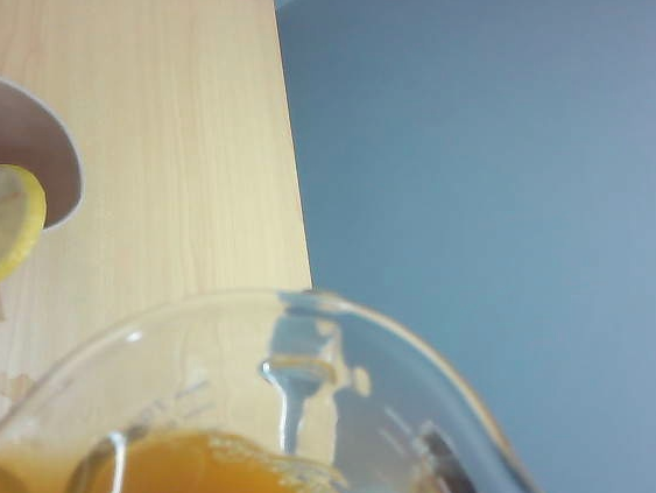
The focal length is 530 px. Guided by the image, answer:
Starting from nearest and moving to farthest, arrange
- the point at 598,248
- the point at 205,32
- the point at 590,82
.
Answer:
1. the point at 205,32
2. the point at 598,248
3. the point at 590,82

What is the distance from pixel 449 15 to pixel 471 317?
107.9 centimetres

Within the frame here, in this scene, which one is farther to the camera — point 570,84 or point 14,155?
point 570,84

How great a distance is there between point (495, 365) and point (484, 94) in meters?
0.84

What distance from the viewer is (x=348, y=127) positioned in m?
2.00

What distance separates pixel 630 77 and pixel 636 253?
0.49 meters

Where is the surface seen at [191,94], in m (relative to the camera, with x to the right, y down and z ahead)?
(-0.135, -0.150, 0.527)

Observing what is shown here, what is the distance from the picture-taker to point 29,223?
0.674 feet

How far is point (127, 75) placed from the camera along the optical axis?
453 millimetres

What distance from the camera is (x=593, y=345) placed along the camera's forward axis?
1.25 m

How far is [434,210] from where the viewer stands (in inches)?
64.72

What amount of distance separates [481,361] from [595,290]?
0.33 m

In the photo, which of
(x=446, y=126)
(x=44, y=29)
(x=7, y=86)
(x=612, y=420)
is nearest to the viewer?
(x=7, y=86)

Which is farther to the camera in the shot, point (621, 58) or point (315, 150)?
point (315, 150)

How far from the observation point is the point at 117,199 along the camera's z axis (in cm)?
40.2

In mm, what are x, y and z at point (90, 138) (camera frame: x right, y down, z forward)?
(-176, -80, 397)

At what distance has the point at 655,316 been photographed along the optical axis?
3.967ft

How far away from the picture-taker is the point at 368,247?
1768 mm

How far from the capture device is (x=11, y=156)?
0.27 metres

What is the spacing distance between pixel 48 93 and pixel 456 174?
1396 millimetres

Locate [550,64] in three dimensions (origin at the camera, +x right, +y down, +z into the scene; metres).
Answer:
(0.651, -0.532, 1.549)

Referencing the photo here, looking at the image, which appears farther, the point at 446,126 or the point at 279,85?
the point at 446,126

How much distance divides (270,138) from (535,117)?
1.13 metres
